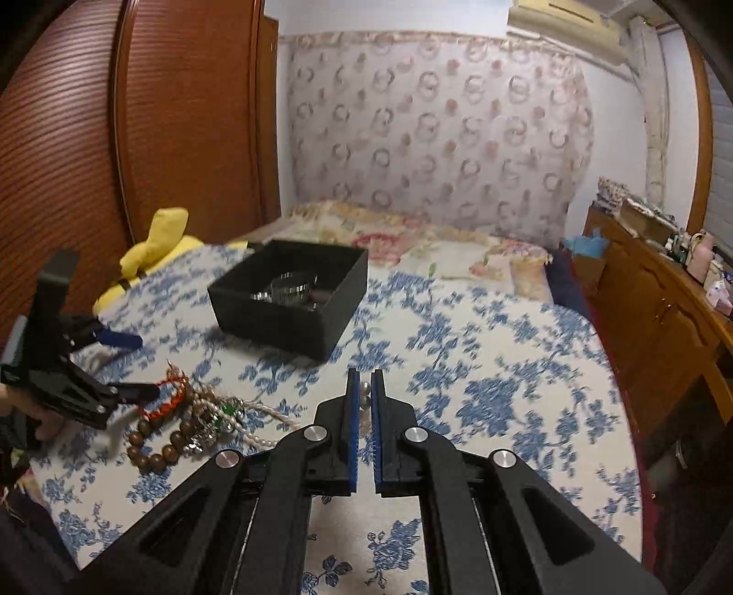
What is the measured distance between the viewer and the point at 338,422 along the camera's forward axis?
3.56 inches

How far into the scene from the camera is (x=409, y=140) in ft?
5.72

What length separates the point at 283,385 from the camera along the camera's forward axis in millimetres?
227

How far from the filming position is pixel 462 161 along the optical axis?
171.4 centimetres

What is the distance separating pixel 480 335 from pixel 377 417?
0.22m

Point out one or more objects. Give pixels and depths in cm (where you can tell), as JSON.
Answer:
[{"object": "cluttered wooden cabinet", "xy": [664, 298]}, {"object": "pearl necklace", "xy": [363, 393]}, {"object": "wooden wardrobe", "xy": [183, 114], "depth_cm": 69.1}]

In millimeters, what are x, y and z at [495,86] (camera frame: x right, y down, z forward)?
(888, -1511, 1311)

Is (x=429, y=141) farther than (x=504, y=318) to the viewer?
Yes

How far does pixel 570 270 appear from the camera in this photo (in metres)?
1.03

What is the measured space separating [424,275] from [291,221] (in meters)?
0.71

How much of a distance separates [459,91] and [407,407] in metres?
2.12

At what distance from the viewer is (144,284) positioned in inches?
14.38

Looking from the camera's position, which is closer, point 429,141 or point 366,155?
point 429,141

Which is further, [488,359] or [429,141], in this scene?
[429,141]

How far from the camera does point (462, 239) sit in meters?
1.25

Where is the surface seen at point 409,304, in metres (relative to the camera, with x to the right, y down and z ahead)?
(0.052, -0.005, 0.325)

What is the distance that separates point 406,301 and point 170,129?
3.387ft

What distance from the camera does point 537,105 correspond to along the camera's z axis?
1268mm
